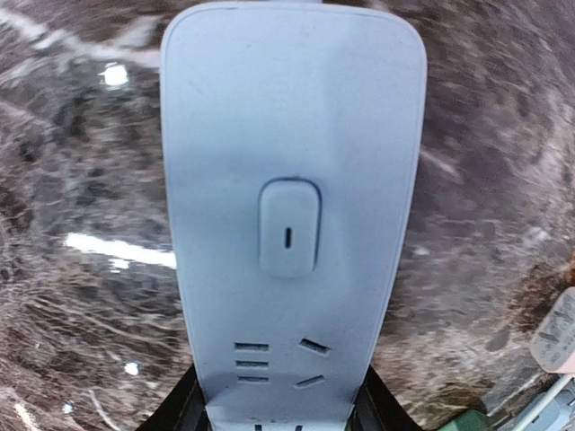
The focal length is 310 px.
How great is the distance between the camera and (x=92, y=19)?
0.065 metres

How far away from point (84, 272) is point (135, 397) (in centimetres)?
7.4

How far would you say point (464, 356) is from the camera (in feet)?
0.379

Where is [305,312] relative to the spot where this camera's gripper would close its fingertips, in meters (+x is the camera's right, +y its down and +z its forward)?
(0.005, -0.032, -0.031)

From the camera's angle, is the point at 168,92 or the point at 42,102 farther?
the point at 42,102

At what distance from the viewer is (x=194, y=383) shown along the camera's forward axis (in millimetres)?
74

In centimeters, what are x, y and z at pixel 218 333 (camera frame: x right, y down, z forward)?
(-1.4, 2.7, 6.6)

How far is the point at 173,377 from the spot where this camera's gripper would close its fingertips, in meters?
0.054

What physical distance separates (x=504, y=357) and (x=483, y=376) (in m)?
0.015

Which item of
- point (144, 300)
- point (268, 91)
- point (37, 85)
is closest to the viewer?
point (268, 91)

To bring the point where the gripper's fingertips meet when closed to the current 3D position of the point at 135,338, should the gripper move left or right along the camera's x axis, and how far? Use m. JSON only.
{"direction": "left", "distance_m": 0.058}

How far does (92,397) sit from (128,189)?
0.126 metres

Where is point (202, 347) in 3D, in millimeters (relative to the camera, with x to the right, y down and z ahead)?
(-18, 32, 68)

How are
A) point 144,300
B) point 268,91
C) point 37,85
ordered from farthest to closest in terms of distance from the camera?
1. point 144,300
2. point 37,85
3. point 268,91

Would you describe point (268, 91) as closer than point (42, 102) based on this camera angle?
Yes

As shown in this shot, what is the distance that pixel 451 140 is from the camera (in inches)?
3.17

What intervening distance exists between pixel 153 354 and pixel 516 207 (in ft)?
0.495

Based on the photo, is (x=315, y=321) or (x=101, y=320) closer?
(x=315, y=321)

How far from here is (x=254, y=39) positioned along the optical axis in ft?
0.145

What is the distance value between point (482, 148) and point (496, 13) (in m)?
0.045

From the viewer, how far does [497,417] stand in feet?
0.424

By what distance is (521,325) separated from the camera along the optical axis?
0.366 feet

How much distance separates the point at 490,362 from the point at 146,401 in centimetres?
17.5

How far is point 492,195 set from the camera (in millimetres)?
87

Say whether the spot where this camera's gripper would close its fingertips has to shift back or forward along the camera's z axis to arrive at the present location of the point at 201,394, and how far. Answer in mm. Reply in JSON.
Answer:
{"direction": "back", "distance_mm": 18}

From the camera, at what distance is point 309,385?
0.072 metres

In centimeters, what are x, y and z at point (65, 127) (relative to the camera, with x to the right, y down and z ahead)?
(-6.6, -2.7, 7.7)
